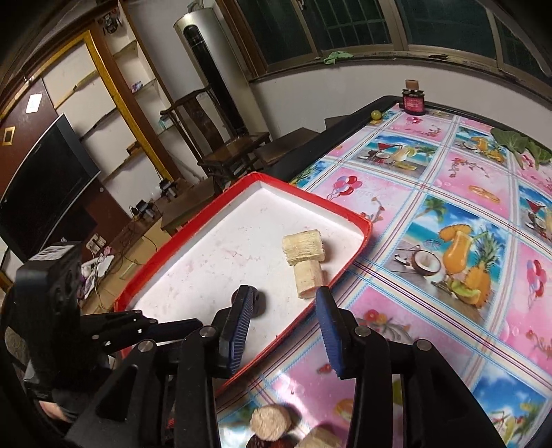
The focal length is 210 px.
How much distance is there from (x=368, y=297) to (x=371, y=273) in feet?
0.084

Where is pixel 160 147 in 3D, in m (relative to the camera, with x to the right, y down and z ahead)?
(-1.068, -0.790, 1.521)

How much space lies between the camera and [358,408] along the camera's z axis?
41 mm

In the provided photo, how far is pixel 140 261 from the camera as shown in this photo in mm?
1411

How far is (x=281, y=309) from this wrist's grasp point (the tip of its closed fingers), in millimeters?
71

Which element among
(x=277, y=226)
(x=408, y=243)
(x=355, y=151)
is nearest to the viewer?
(x=408, y=243)

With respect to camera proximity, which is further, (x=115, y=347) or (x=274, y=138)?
(x=274, y=138)

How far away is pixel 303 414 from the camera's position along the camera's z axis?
4.91 inches

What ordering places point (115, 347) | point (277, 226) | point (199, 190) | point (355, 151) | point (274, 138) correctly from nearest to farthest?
1. point (115, 347)
2. point (277, 226)
3. point (355, 151)
4. point (199, 190)
5. point (274, 138)

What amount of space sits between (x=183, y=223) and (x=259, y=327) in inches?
40.59

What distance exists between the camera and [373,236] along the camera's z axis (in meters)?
0.217

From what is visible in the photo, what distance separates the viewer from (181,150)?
169.8 cm

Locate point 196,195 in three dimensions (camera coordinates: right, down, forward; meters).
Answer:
(-0.487, -0.236, 1.121)

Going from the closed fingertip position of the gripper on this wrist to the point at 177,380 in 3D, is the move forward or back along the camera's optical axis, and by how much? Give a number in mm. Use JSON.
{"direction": "back", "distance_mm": 80}

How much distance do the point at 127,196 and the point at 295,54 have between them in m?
1.912

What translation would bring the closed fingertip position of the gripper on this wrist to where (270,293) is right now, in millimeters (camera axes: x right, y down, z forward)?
(-12, 20, 78)

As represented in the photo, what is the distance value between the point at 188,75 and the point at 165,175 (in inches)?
37.62

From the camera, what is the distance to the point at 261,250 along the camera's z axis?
246 millimetres

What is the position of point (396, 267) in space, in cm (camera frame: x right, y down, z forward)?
(11.2, 3.0, 18.4)

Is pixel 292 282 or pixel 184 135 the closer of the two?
pixel 292 282

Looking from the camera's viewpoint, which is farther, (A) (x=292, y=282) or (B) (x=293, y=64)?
(B) (x=293, y=64)

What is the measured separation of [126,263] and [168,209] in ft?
2.232

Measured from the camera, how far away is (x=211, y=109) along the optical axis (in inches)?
58.17

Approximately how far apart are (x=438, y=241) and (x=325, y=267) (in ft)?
0.425

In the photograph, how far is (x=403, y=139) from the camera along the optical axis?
0.322 meters

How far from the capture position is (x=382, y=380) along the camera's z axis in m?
0.049

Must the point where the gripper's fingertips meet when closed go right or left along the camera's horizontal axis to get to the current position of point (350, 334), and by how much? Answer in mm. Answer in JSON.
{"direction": "right", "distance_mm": 27}
